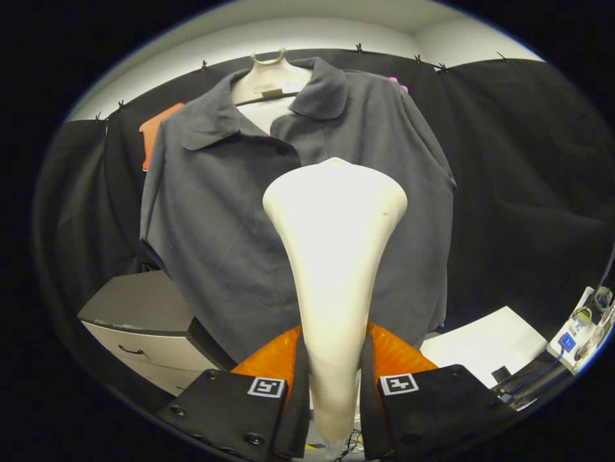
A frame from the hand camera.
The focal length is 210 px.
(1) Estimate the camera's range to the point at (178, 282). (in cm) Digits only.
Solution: 25.4
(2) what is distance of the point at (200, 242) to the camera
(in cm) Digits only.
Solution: 27.3
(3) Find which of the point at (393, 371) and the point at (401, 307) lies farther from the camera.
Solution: point at (401, 307)
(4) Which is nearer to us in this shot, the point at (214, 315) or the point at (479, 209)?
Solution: point at (214, 315)
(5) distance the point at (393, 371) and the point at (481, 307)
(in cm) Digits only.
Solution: 141.4
